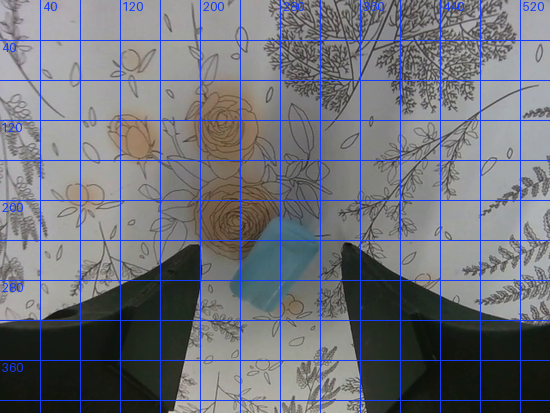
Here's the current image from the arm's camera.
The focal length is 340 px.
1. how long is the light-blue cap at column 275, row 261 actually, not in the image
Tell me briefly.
The longest visible dimension of the light-blue cap at column 275, row 261 is 4.0 centimetres.
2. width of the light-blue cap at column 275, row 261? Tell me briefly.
To grasp the light-blue cap at column 275, row 261, the gripper must open about 2.3 centimetres.
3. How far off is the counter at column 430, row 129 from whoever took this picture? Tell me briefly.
The counter at column 430, row 129 sits 13.5 centimetres from the camera.
